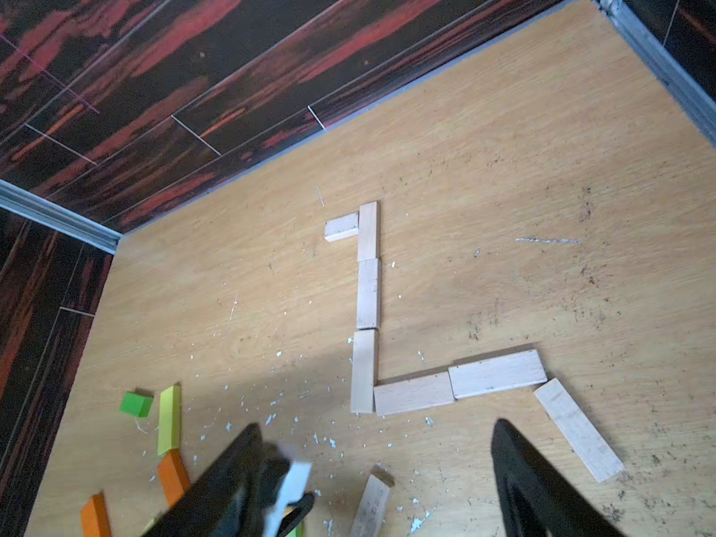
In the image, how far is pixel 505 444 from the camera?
8.5cm

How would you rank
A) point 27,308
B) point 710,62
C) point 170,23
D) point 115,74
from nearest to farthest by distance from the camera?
point 710,62 → point 170,23 → point 115,74 → point 27,308

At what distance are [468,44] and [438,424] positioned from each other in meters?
0.541

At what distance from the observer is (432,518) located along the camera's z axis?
0.290m

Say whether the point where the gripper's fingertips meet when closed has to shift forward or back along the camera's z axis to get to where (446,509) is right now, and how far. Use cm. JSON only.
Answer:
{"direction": "forward", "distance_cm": 19.2}

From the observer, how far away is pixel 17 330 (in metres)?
0.658

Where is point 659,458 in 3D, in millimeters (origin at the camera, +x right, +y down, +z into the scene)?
(243, 143, 233)

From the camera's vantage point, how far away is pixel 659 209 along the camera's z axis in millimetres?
293

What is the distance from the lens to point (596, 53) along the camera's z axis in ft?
1.272

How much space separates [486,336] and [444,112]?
13.12 inches

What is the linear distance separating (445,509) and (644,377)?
21.2 centimetres

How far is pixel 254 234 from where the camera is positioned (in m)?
0.575

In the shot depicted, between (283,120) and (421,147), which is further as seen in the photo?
(283,120)

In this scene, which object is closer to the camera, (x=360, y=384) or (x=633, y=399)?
(x=633, y=399)

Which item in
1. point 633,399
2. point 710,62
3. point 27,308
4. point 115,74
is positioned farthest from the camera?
point 27,308

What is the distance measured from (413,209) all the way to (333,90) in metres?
0.276

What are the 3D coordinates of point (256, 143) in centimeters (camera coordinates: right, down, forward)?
(-20.5, -23.8, 61.9)

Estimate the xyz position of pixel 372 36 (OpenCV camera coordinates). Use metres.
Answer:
(0.024, -0.343, 0.472)

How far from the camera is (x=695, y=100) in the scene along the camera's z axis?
1.049 feet

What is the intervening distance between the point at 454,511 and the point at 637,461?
0.160 m

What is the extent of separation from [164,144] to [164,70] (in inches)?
5.98

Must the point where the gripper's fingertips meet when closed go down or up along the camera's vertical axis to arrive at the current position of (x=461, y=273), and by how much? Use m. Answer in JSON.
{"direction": "up", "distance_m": 0.044}

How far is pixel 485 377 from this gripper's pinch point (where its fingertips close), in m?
0.244

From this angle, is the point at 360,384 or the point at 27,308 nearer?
the point at 360,384

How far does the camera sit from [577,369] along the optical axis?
0.912 ft

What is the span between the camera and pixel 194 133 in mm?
589

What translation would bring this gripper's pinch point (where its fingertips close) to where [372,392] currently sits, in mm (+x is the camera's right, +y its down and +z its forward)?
(13, 85, 256)
